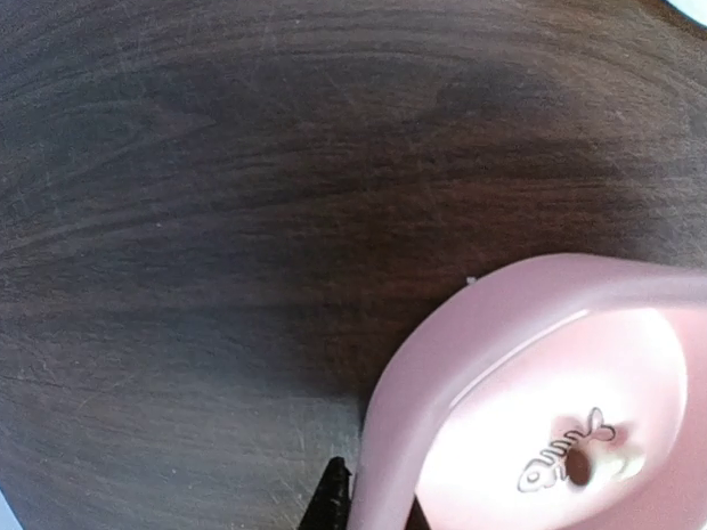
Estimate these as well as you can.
> Between pixel (137, 365) and pixel (398, 481), what's closest to the camera?
pixel (398, 481)
> From the camera, how far is pixel (522, 445) in cm? A rough figure will do. Just the number.
10
> Could you estimate how far pixel (392, 72) is from the camera in cm? A rough figure will do. Just the number.
10
> Estimate depth: pixel (673, 437). Report lengths in cm. A rough figure will do. Just the number.
9
> Compute the depth of pixel (292, 90) in camera coordinates. Report lengths in cm. A rough figure will do. Just the number.
10
> How much distance separates the camera from pixel (396, 280) in cm? A rough figure will do. Just the number.
11
